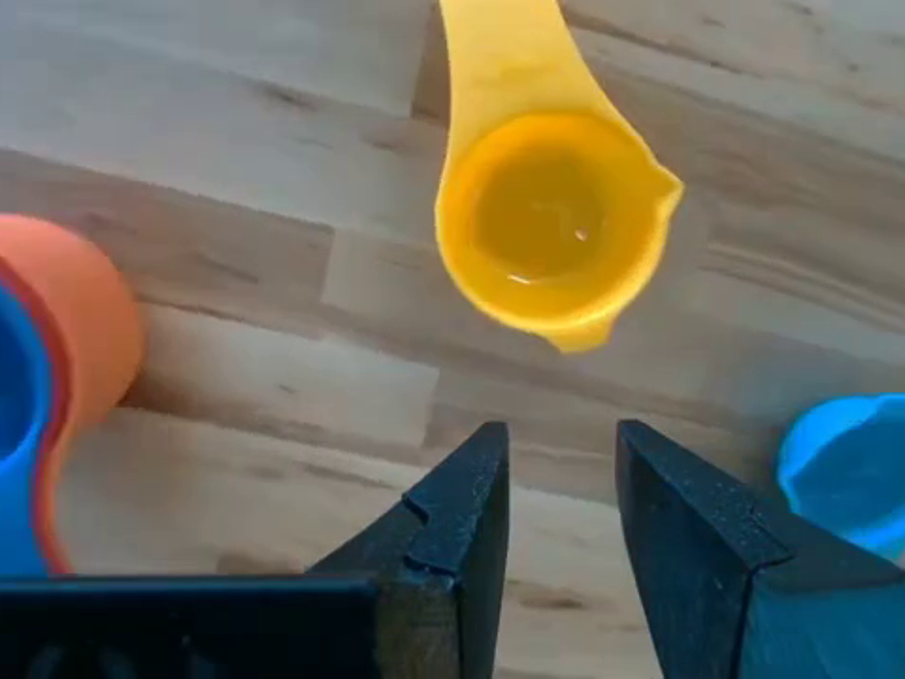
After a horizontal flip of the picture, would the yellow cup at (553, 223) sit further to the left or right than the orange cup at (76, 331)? left
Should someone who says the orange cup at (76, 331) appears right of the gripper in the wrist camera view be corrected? yes
